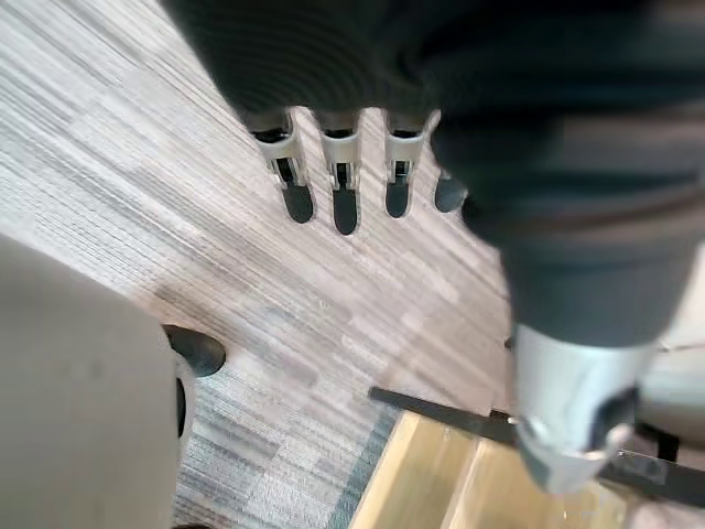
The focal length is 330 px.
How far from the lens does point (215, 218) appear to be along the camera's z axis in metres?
0.565

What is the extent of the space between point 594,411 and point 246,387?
22.25 inches

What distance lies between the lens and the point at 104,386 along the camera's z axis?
0.136m

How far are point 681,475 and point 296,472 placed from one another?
19.84 inches

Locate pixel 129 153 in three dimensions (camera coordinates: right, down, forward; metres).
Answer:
(-0.372, -0.191, 0.530)

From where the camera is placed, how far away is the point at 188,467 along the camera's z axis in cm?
49.1

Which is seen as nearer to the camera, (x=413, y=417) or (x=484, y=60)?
(x=484, y=60)

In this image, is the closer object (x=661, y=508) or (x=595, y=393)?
(x=595, y=393)

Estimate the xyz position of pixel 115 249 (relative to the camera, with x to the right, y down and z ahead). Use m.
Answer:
(-0.375, -0.036, 0.503)

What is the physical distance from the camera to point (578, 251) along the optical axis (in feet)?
0.135

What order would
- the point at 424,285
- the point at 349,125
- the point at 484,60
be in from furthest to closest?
the point at 424,285 > the point at 349,125 > the point at 484,60

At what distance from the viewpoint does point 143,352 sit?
0.172m

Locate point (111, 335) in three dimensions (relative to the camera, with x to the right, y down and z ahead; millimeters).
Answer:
(-115, 28, 152)

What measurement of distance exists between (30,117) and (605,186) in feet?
2.377

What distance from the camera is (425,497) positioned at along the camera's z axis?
1.667 ft

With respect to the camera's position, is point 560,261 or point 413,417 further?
point 413,417

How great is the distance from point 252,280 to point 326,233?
0.166 meters

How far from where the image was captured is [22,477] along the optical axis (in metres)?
0.096

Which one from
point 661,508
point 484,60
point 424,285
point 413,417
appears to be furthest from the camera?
point 424,285

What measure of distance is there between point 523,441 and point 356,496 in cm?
62.3

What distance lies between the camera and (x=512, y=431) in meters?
0.329

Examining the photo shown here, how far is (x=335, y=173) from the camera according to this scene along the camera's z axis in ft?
0.476

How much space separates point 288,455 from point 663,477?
49.1 centimetres
